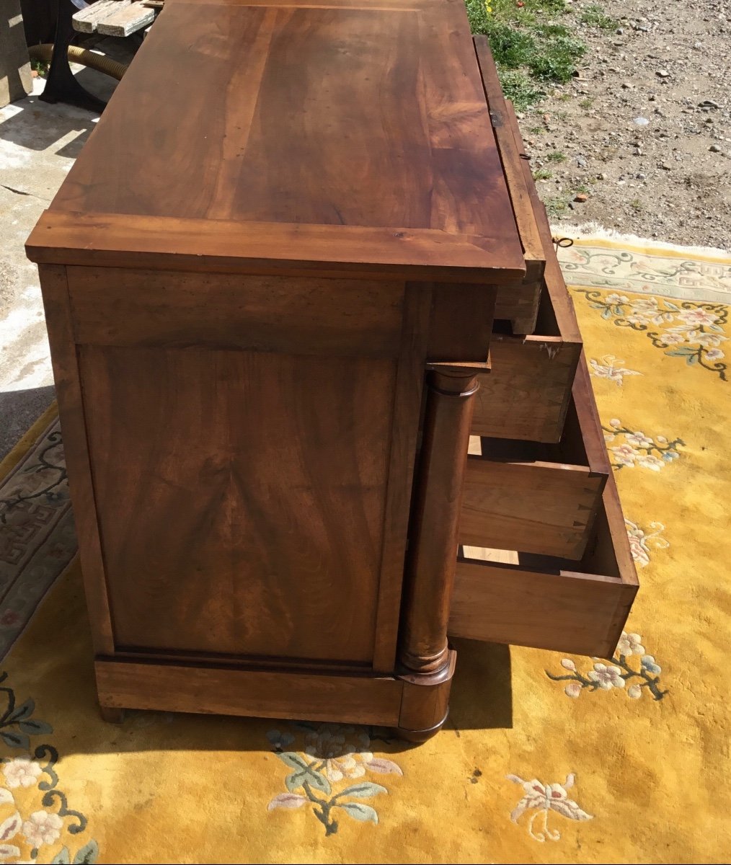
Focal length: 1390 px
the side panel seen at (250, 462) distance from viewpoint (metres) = 2.05
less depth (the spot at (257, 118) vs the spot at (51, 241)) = spot at (51, 241)
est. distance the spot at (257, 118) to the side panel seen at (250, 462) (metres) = 0.54
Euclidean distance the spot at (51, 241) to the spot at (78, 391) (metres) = 0.23
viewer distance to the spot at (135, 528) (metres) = 2.12
